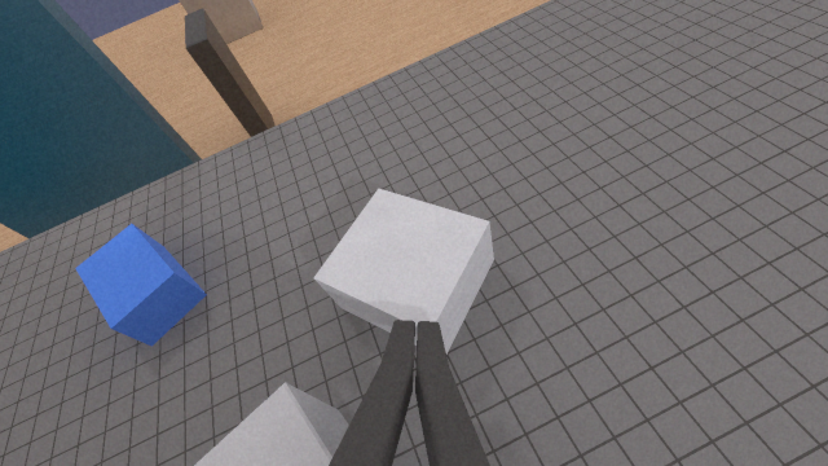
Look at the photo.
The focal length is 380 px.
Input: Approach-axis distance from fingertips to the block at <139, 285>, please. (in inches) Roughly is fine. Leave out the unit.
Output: 2
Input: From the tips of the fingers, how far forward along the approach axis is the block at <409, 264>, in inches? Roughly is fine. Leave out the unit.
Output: 1
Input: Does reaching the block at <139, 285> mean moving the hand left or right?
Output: left
